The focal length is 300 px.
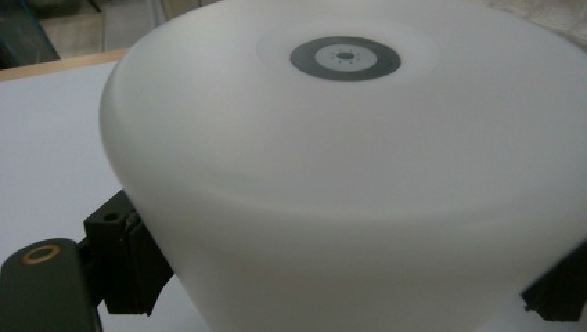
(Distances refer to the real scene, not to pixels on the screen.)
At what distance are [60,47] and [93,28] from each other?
369 millimetres

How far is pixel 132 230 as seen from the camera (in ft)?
0.236

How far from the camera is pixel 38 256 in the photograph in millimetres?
64

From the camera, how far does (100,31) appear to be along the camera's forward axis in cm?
227.3

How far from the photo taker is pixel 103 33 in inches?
87.64

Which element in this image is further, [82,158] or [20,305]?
[82,158]

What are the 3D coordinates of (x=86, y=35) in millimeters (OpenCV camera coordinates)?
(-1541, -976, 2219)

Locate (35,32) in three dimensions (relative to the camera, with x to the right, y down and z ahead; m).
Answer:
(-1.232, -0.639, 1.425)

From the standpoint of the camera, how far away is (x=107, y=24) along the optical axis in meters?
2.383

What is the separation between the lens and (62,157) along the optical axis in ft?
0.712

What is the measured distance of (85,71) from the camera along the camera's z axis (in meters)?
0.314

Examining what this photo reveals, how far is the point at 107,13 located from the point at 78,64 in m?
2.844

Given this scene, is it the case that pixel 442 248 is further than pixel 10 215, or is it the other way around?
pixel 10 215

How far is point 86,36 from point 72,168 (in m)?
2.607

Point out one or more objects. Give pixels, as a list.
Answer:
- white translucent plastic cylinder (346, 208)
- dark grey ring emblem (345, 57)

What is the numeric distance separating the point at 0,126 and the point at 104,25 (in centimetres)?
267.5

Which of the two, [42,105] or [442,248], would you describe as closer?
[442,248]

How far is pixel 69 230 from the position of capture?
0.564 feet
